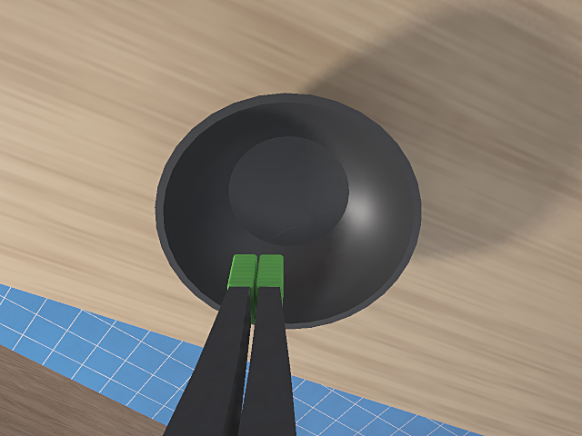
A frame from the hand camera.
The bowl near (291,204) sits 0.208 m from the camera.
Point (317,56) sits 0.183 m from the camera.
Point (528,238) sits 0.219 m from the camera.
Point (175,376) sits 0.262 m from the camera.
